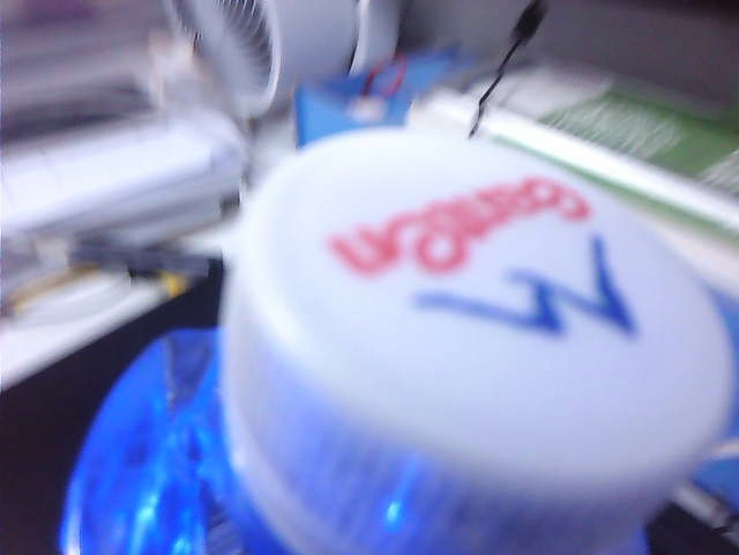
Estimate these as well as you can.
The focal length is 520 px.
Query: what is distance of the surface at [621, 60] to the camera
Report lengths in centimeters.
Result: The camera is 41.9cm from the surface at [621, 60].
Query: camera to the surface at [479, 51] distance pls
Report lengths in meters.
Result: Maybe 0.495m.
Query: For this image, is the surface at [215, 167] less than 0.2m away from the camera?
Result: no
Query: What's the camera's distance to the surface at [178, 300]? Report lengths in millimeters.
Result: Estimated at 355mm.
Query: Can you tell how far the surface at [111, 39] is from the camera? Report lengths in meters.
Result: I'd estimate 0.626m.
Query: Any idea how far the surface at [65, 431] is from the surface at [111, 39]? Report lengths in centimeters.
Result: roughly 52.1cm
